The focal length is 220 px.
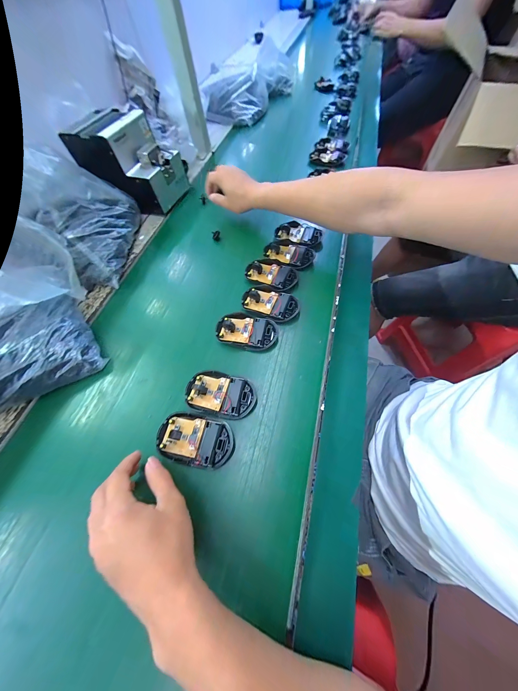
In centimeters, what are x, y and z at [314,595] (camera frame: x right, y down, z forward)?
(5.5, 24.8, 22.3)

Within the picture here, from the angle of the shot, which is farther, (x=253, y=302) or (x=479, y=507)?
(x=253, y=302)

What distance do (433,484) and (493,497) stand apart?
65 mm

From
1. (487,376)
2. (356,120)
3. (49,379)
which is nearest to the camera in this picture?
(487,376)

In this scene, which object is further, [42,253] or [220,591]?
[42,253]

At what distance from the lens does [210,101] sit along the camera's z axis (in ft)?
2.45

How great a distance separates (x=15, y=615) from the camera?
0.22 meters

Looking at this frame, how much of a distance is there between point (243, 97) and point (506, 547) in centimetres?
114.8

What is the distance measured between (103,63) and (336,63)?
3.193 feet

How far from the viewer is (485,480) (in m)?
0.21

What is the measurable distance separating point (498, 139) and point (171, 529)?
109.5cm

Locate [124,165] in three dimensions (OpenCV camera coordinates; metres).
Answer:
(-0.278, -0.370, 0.462)

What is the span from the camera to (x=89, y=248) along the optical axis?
1.358 feet

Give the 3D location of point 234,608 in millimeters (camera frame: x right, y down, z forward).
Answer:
(-23, 243, 207)

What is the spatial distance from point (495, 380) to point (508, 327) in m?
0.62

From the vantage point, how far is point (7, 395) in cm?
30.0

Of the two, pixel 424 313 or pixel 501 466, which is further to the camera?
pixel 424 313

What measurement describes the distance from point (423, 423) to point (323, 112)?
3.065ft

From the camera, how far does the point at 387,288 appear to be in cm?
67.5

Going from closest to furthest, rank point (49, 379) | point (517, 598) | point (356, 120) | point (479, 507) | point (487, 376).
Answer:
point (517, 598)
point (479, 507)
point (487, 376)
point (49, 379)
point (356, 120)

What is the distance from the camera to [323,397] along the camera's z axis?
0.31 meters

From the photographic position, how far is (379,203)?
29.0 cm

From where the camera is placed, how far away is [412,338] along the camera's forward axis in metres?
0.97
